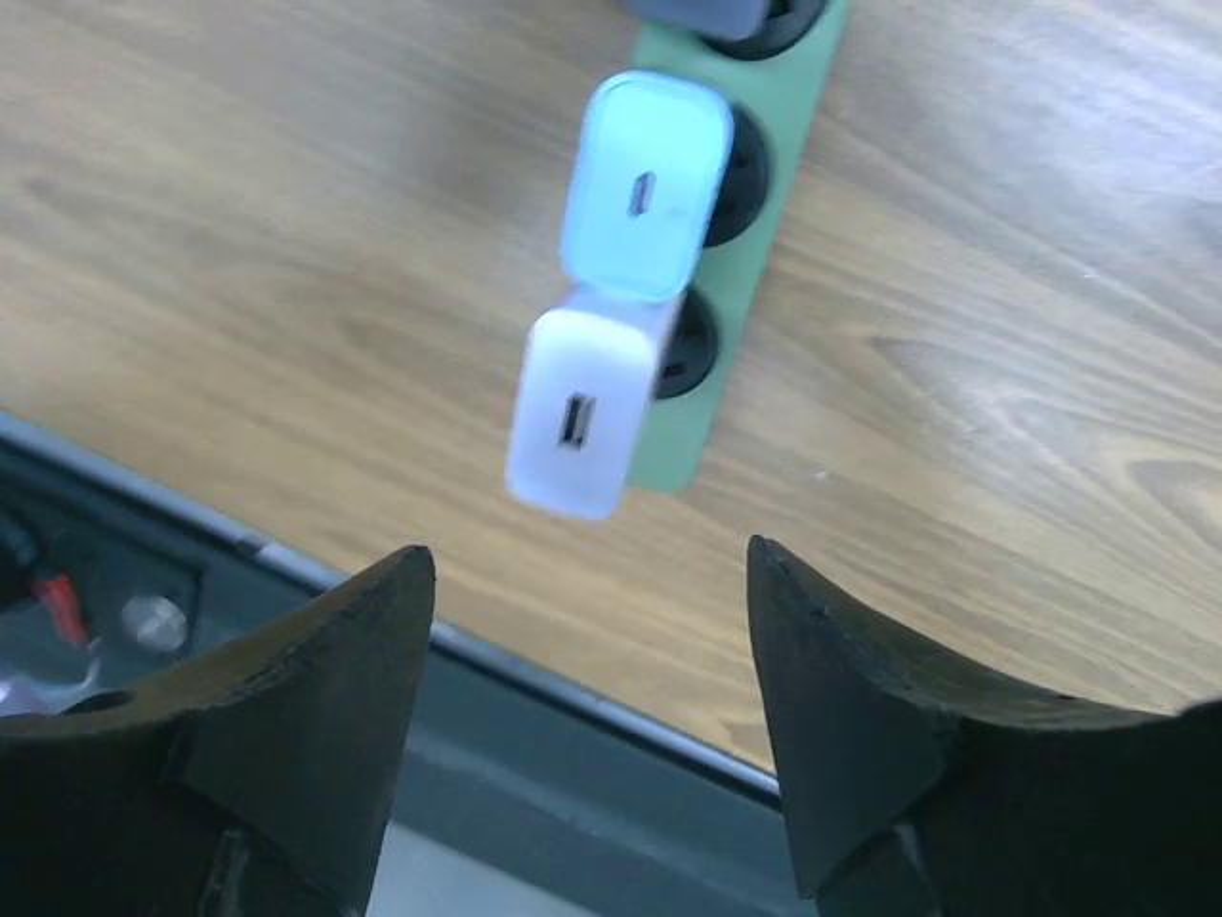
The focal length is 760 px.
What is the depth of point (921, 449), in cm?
24.3
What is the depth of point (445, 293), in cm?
24.8
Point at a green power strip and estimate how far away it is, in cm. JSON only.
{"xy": [778, 90], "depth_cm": 18.0}
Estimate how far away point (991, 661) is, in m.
0.277
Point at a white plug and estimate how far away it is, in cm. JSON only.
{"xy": [596, 352], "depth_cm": 14.6}
